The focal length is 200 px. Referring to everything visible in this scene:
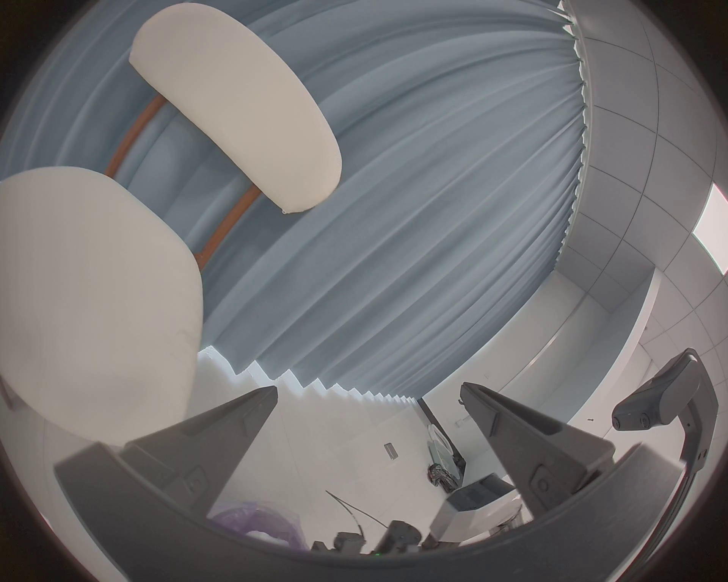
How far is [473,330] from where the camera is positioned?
1.678m

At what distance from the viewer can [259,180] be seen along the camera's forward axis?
309 mm

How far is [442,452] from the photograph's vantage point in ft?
5.172

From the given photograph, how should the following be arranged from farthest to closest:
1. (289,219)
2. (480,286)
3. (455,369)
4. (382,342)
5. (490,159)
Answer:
(455,369) > (480,286) > (382,342) > (490,159) > (289,219)

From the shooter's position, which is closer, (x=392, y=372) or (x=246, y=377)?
(x=246, y=377)

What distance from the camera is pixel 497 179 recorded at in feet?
2.121

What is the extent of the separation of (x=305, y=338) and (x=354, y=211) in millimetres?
504

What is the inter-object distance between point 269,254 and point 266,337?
1.031ft

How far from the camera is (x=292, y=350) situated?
0.755 metres

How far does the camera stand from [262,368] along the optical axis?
773 mm

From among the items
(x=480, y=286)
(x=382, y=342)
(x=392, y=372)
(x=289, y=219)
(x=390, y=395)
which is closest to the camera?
(x=289, y=219)

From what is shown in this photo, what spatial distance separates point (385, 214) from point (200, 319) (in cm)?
52.7

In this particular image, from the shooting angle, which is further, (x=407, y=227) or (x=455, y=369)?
(x=455, y=369)

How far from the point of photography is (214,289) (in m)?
0.478

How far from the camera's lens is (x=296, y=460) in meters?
0.582

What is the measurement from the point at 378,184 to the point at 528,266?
171.5 cm

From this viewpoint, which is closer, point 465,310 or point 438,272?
point 438,272

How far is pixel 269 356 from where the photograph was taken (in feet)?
2.508

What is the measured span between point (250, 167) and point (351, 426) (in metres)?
1.275

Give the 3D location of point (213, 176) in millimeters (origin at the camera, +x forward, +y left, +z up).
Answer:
(345, 349, 266)

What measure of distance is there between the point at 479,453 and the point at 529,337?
1.647 m

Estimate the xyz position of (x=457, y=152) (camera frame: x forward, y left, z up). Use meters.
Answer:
(0.532, -0.313, 0.464)

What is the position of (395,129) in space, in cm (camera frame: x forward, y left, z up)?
(40.8, -8.1, 41.0)
